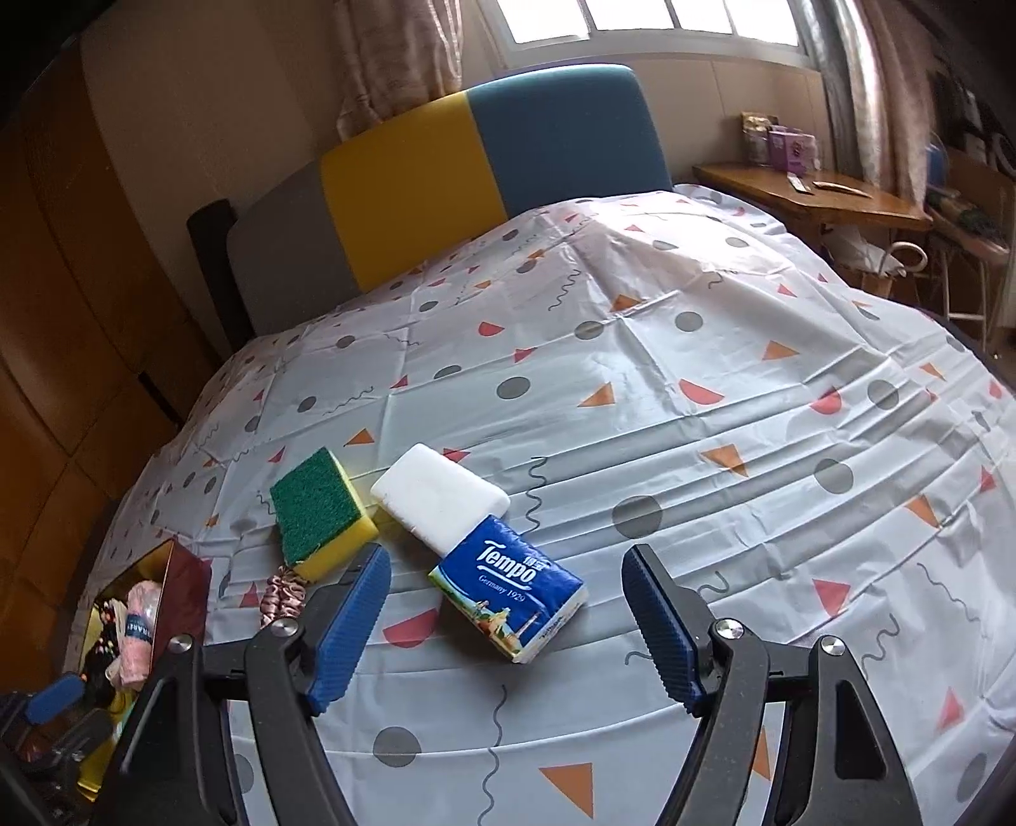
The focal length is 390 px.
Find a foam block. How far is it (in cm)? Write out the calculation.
Pixel: (432, 494)
Edges: (411, 532), (464, 468)
Apparent size = √((464 − 411)² + (532 − 468)²) = 83 px
True size ≈ 5.7 cm
Distance = focal length × true size / apparent size = 390 × 5.7 / 83 = 26.8 cm
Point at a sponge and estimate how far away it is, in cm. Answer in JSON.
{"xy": [322, 517], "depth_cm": 26.0}
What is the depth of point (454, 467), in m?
0.271
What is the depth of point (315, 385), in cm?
48.6
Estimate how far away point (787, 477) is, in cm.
20.2
